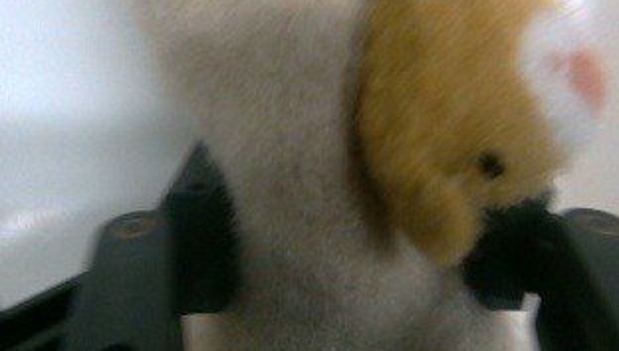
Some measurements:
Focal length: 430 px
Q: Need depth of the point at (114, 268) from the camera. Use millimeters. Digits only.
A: 65
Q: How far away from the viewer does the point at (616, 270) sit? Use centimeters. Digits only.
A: 6.4
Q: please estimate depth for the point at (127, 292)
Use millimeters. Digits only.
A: 61
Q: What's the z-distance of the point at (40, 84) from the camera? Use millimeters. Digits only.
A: 94
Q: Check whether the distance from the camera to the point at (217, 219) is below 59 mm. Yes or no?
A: no
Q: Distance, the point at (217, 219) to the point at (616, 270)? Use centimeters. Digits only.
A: 6.5
